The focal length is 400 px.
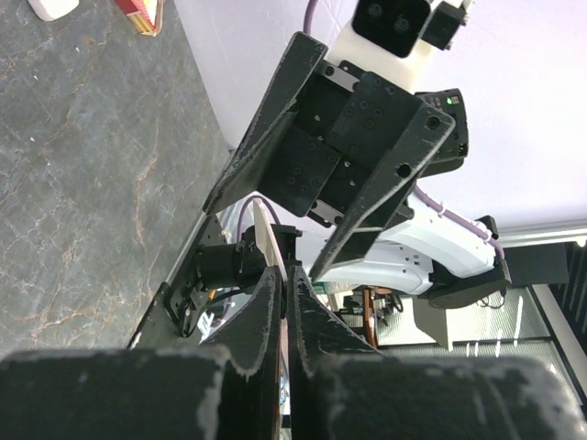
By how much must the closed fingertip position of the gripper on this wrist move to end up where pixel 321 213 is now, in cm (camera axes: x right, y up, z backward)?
(2.2, 2.4, -11.6)

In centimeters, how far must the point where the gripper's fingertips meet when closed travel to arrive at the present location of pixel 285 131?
12.3

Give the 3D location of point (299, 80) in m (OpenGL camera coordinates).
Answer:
(0.003, 0.080, -0.226)

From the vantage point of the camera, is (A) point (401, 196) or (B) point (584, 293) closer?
(A) point (401, 196)

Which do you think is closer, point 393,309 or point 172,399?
point 172,399

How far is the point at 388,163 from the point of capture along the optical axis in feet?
0.710

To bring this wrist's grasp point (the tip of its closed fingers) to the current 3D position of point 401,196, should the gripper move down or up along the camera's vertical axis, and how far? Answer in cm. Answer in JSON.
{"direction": "up", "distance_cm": 3.3}

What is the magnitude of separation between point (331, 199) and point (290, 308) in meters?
0.175

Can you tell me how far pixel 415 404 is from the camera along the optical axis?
0.031m

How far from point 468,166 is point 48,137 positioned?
69.7cm

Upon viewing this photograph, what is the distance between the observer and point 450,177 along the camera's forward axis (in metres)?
0.785

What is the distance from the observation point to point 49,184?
0.340 metres

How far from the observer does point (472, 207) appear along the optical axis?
32.47 inches

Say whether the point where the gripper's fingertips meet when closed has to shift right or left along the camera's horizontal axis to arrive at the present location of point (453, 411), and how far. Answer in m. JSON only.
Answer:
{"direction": "right", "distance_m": 0.016}

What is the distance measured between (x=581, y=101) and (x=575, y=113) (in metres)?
0.021

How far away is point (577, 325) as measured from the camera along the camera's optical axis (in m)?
3.964

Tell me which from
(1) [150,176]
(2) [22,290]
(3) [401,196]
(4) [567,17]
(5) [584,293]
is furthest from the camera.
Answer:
(5) [584,293]

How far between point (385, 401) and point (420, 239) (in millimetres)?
438

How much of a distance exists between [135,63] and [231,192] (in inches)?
14.69

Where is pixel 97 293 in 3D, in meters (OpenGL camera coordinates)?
(-0.190, -0.072, -0.381)

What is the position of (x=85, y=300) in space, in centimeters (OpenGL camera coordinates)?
(-19.3, -7.5, -36.4)

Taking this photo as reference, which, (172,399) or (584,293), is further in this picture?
(584,293)

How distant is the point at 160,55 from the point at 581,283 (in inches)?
177.36

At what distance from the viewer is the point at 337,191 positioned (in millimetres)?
265

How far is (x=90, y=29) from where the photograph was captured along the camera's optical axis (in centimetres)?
41.6

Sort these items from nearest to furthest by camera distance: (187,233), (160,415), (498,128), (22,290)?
1. (160,415)
2. (22,290)
3. (187,233)
4. (498,128)

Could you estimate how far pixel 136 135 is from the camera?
474 mm
